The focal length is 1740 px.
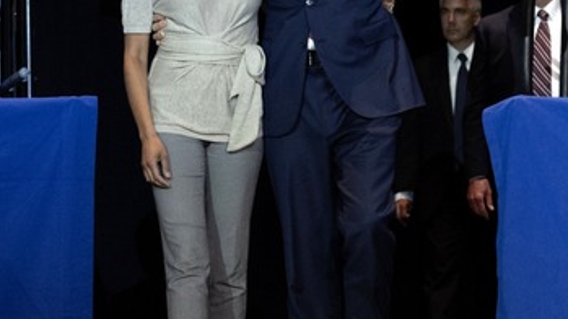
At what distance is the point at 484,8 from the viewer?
8081 mm

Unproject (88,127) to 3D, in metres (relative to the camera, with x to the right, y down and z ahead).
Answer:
(-0.47, -0.08, 4.20)

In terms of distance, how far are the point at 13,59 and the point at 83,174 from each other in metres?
2.51

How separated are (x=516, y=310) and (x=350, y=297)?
1.99ft

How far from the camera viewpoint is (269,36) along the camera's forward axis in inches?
185

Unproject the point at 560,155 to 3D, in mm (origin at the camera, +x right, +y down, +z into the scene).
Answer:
(643, -10, 4058)

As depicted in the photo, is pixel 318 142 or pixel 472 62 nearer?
pixel 318 142

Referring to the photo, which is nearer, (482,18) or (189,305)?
(189,305)

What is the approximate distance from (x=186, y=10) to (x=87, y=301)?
92cm

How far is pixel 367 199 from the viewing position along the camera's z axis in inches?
181

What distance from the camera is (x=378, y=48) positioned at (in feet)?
15.3

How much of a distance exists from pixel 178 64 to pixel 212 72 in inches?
3.9

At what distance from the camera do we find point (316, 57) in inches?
182

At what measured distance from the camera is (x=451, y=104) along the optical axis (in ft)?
24.7

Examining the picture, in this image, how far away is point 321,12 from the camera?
4617 millimetres

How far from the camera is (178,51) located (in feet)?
15.3

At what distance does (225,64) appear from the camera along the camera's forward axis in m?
4.65

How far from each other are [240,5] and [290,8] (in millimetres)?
136

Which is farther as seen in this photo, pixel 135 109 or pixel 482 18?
pixel 482 18

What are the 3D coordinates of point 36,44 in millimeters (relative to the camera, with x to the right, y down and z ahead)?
(-1113, -516, 7833)

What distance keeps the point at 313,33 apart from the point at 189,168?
0.48 m
